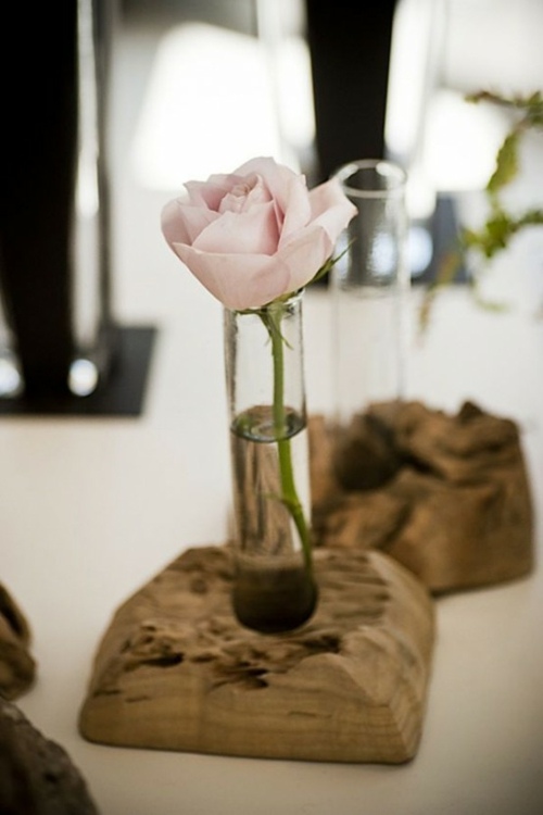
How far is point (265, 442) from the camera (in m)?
0.61
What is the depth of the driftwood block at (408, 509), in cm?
70.8
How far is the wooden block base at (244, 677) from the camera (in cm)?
61.3
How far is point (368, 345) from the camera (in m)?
0.70
